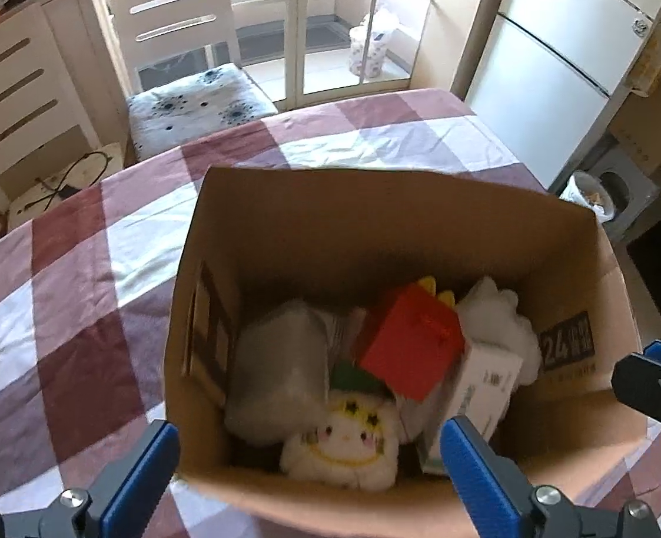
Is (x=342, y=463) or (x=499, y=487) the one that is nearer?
(x=499, y=487)

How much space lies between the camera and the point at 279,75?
1.616m

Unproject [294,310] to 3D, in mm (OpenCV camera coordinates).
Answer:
(-24, 27, 237)

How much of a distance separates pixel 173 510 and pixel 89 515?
0.734ft

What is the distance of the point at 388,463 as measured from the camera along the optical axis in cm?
19.5

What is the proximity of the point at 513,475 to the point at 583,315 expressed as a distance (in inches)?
6.53

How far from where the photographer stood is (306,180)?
0.580 feet

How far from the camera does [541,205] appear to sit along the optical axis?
18.9 cm

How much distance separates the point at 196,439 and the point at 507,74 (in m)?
1.653

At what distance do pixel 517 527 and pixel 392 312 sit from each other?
14.7 cm

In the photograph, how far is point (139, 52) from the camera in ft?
2.882

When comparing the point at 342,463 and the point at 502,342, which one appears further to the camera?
the point at 502,342

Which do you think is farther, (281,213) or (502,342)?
(502,342)

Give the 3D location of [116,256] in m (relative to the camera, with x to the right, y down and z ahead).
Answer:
(-0.217, -0.019, 0.324)

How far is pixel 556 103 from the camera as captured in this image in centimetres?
109.6

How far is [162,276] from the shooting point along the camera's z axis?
1.043 ft

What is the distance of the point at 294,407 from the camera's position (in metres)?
0.188

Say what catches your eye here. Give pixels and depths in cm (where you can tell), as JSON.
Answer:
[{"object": "checked table", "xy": [44, 352], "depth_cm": 26.6}, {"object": "cardboard box", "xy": [379, 234], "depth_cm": 21.7}, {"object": "clear plastic tub", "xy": [279, 382]}, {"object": "white plush toy", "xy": [344, 446], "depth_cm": 19.5}, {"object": "red carton", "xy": [412, 349], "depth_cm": 20.1}]
